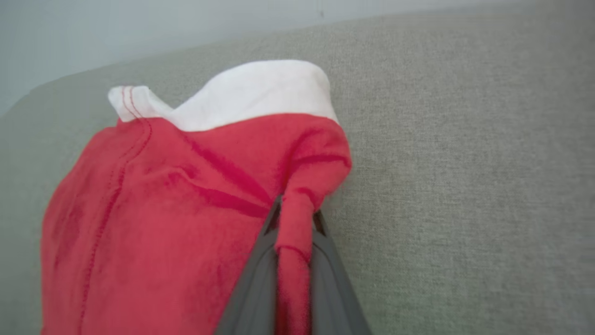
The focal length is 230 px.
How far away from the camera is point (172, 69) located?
24.4 centimetres

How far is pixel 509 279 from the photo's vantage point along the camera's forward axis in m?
0.098

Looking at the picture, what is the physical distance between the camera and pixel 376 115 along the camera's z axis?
14.9 centimetres

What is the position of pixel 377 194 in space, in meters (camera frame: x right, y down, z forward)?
(0.044, 0.014, 0.126)

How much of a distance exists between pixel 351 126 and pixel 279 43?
0.127m

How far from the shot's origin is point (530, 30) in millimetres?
159

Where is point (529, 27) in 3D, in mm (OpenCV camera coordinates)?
(174, -106, 161)

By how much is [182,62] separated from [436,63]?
0.793ft

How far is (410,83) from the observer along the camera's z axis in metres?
0.156

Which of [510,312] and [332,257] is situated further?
[510,312]

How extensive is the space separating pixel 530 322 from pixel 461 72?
0.143 m

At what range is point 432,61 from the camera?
6.37 inches

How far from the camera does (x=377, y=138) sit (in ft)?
0.463

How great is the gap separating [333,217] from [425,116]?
3.34 inches

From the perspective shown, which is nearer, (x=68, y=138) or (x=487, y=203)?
(x=487, y=203)

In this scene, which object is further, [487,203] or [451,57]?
[451,57]

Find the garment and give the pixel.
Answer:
(162,209)

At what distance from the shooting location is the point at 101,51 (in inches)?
20.81
